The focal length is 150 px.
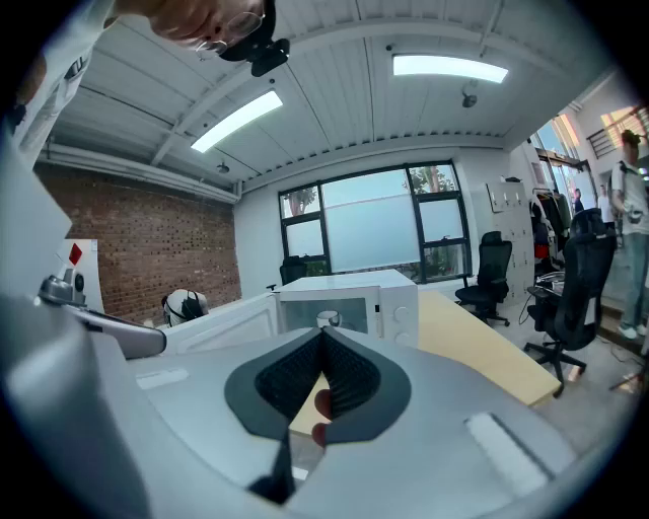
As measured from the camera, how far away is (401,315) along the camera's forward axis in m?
0.36

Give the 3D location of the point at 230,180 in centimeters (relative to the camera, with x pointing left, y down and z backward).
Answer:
(203.3, -162.1, -279.5)

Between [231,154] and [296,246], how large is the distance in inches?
81.80

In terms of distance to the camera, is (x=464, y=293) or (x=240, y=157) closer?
(x=464, y=293)

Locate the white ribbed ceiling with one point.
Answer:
(335, 92)

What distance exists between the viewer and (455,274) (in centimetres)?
224.0

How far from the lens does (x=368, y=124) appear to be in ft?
5.85

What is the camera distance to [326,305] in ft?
1.97

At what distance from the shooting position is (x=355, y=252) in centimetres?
274.7

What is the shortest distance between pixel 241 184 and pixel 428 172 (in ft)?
12.41

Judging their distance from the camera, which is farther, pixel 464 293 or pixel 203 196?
pixel 203 196

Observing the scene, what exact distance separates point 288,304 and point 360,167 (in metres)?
2.82

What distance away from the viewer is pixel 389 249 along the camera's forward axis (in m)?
2.56

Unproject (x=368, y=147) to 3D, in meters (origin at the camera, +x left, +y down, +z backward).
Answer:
(-0.736, -1.852, -2.237)

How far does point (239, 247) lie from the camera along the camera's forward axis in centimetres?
325.0

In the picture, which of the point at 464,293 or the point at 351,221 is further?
the point at 351,221

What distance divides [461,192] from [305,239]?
3.08 m

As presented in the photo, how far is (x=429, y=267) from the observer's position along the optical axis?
7.793 feet
